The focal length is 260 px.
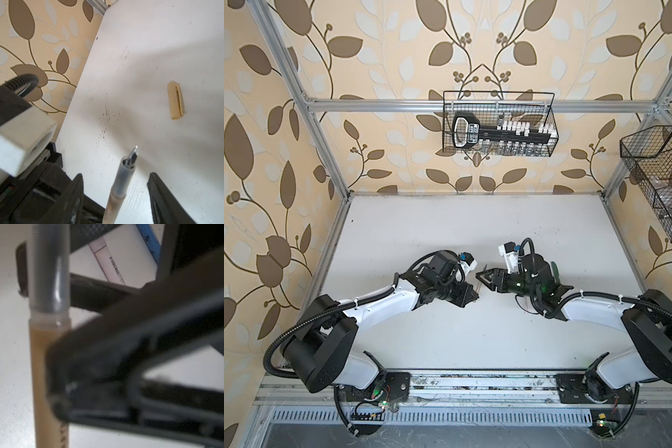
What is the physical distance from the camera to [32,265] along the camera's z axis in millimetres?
61

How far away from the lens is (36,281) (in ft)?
0.204

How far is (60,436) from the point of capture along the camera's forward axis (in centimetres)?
7.8

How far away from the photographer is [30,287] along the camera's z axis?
0.063m
